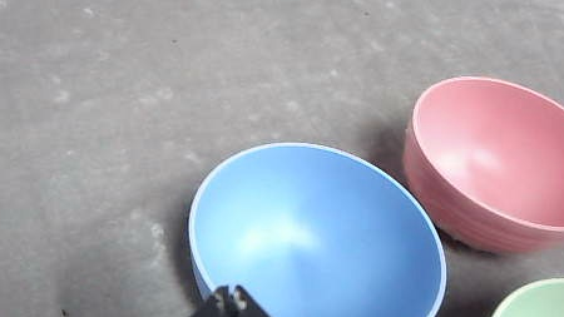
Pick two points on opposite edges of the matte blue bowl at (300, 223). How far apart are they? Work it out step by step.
True size ≈ 14.7 cm
Opposite edges: (203, 182), (434, 314)
Size in the image = sqrt((434 - 203)^2 + (314 - 182)^2) = 266 px
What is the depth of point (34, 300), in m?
0.358
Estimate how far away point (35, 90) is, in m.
0.483
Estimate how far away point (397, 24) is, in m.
0.635
